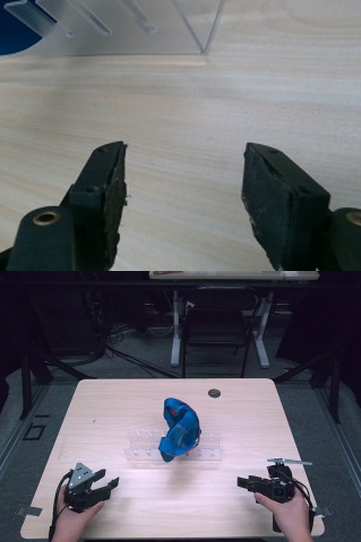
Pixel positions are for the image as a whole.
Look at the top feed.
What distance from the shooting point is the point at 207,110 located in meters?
0.195

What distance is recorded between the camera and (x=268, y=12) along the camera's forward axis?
20.4 cm

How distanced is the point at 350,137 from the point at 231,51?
88 millimetres

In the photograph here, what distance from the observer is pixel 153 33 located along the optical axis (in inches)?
7.98

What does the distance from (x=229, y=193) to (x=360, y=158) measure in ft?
0.213

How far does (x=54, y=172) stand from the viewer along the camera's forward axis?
0.755 feet

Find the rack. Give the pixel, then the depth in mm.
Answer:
(168, 13), 178 mm

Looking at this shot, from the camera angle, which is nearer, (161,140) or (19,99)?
(161,140)

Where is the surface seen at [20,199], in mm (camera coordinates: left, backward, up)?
(129, -234, -51)

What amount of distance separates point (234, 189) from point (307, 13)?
11.5 centimetres

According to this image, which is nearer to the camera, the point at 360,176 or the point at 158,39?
the point at 360,176

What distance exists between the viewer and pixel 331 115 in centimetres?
16.4

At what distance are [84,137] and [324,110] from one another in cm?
16.4

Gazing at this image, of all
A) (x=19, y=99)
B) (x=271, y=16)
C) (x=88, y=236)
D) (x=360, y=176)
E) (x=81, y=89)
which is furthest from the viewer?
(x=19, y=99)

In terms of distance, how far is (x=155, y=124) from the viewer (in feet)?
0.680

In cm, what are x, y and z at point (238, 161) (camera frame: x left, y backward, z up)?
(-3.2, -17.5, -1.5)

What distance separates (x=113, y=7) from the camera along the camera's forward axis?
18.9 centimetres

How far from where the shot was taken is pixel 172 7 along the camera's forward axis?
172 millimetres
